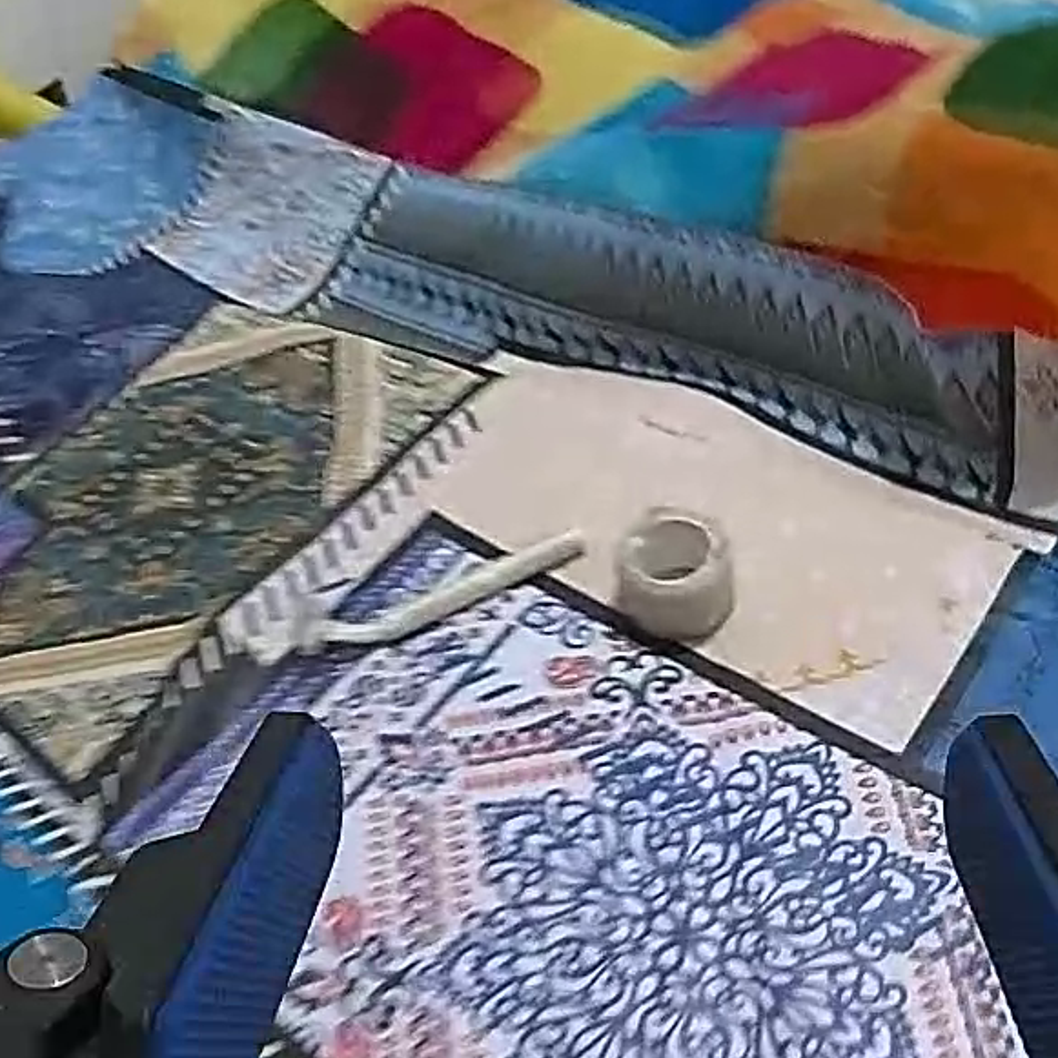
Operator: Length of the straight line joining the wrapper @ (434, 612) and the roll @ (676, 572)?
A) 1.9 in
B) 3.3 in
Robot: B) 3.3 in
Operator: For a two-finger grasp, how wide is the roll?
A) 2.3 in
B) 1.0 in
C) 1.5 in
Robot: C) 1.5 in
